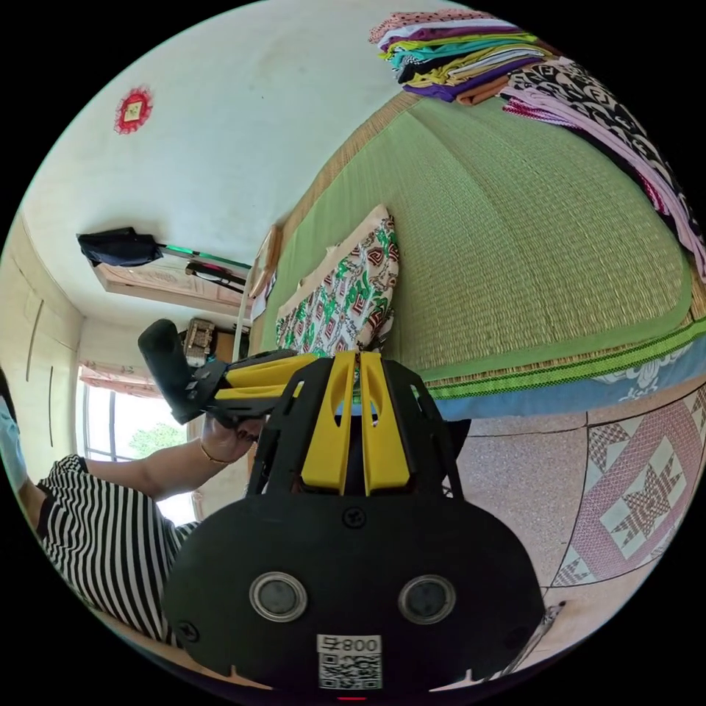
Where along the depth axis is the surface at x=476, y=233, counting from the camera, in inches? Leave out the unit.
8.0
Report the point-to-point distance between the surface at x=418, y=447 and the surface at x=412, y=306. [inches] Leave out the unit.
9.3
Is the surface at x=281, y=215 more than 24 inches from where the picture was taken?
Yes.
Based on this photo, what's the distance between the surface at x=207, y=315 and the surface at x=476, y=233, in inches? Leave out the unit.
109.0
Now determine: the surface at x=365, y=512 or the surface at x=199, y=267, which is farther from the camera?
surface at x=199, y=267
Determine the distance from the surface at x=365, y=512 to the surface at x=281, y=215. [inches] Leave out the unit.
55.3
depth of the surface at x=412, y=306
[inches] Leave out the unit.
10.8
What's the depth of the surface at x=207, y=315 in this frame, in inches? Leave out the unit.
83.4
